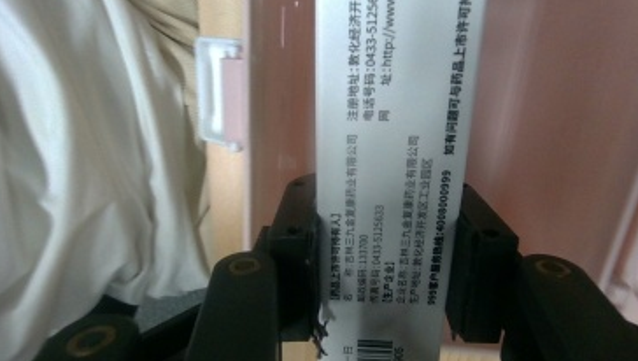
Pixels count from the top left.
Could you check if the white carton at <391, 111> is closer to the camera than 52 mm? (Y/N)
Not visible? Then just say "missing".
N
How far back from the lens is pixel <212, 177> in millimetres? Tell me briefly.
299 mm from the camera.
